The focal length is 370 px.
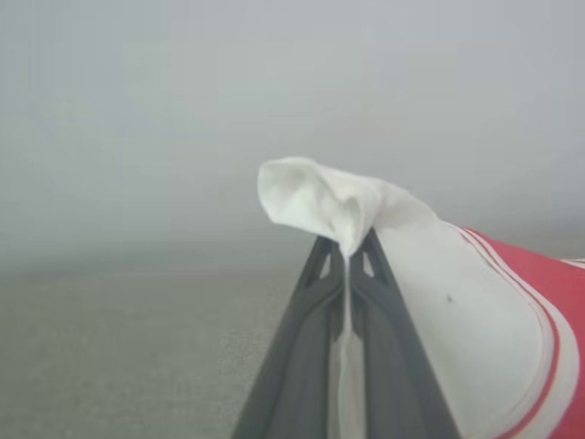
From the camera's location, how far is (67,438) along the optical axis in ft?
0.91

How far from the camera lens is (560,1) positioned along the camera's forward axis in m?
0.35

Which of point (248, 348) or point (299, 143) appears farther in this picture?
point (299, 143)

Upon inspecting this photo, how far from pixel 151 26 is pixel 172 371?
31.9cm

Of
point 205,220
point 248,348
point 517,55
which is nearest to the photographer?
point 248,348

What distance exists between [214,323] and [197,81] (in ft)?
0.82

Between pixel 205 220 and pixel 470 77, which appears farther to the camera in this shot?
pixel 205 220

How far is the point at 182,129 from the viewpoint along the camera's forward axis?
1.439 feet

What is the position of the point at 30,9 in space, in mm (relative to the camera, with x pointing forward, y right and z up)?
(358, -242, 194)

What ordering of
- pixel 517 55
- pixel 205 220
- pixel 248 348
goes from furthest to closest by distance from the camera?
pixel 205 220 > pixel 517 55 > pixel 248 348

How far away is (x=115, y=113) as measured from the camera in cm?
42.4

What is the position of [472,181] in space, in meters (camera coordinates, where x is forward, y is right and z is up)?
(0.506, 0.266, 0.057)

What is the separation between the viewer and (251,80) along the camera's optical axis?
1.330ft

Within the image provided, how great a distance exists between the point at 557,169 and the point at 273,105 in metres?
0.44

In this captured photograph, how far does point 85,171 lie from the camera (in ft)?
1.53

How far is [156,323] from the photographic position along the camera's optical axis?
0.36 m

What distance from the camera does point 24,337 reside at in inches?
13.61

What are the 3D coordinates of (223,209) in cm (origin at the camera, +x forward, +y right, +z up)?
(51.2, -9.2, 1.5)

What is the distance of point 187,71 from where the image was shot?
0.40 meters

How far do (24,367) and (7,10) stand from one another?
31.5cm

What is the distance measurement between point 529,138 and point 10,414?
2.033 feet

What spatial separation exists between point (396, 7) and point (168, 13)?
0.746 feet

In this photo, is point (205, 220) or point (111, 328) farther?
point (205, 220)
